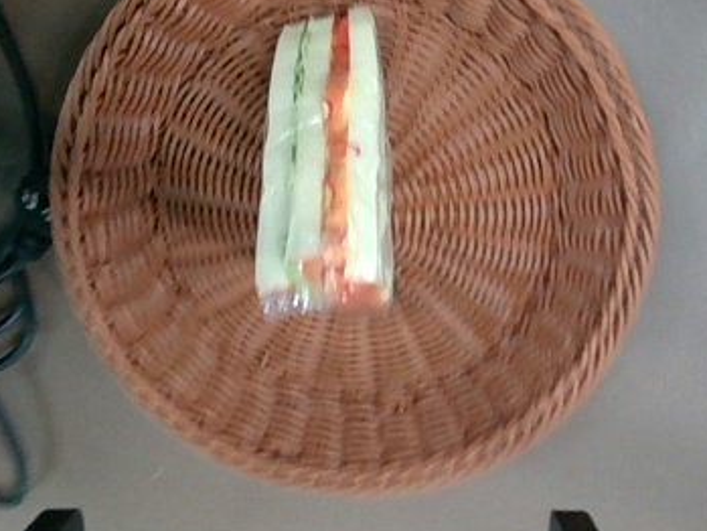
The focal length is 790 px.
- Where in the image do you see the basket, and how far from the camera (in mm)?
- <539, 282>, 422 mm
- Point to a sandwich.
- <329, 169>
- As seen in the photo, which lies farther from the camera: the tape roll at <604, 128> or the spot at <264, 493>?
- This photo doesn't show any tape roll.
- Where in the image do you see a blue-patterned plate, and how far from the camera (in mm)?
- I don't see a blue-patterned plate.
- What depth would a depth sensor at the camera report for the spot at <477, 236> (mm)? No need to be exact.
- Its depth is about 412 mm.
